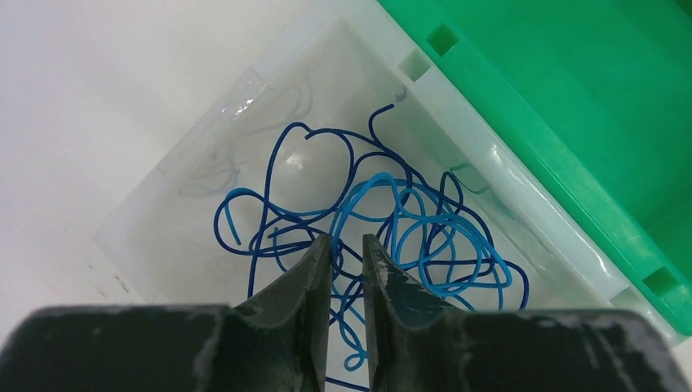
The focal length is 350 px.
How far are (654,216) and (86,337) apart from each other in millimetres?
210

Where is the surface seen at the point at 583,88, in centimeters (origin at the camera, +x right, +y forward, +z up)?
(10.8, 16.2, 5.0)

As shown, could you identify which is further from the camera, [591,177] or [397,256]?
[397,256]

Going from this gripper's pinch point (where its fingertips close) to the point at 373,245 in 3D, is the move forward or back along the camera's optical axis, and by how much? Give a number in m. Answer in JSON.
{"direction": "back", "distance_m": 0.024}

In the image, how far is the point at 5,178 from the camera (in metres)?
0.213

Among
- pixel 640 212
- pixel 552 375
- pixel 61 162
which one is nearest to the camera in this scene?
pixel 552 375

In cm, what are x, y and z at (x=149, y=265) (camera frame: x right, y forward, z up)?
(-6.9, 12.0, -2.4)

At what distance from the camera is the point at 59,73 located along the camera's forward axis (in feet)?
0.659

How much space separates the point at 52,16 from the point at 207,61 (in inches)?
3.84

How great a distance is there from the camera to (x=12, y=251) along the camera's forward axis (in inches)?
8.55

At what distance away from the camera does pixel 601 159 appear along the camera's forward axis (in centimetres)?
16.4

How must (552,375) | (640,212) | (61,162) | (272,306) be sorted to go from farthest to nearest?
(61,162) > (640,212) > (272,306) > (552,375)

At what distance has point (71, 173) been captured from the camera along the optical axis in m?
0.206

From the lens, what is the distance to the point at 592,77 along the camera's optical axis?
0.161 m

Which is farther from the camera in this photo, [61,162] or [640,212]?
[61,162]

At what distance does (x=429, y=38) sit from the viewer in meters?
0.097

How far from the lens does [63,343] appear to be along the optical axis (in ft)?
0.103

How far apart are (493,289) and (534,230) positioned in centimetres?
8.4

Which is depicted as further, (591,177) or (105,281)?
(105,281)

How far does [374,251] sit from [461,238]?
7.2 centimetres

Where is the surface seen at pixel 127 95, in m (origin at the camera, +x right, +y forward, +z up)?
(-0.126, 0.196, 0.057)

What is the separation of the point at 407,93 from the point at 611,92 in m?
0.120

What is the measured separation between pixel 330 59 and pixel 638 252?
104mm

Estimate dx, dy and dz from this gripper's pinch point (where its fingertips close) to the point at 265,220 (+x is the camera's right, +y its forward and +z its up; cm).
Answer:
(-4.2, 3.0, 0.7)

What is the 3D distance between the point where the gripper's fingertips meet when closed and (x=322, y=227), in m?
0.034

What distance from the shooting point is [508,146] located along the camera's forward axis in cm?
9.9

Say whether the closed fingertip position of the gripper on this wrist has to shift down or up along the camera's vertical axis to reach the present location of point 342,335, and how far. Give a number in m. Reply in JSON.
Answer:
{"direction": "down", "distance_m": 0.055}
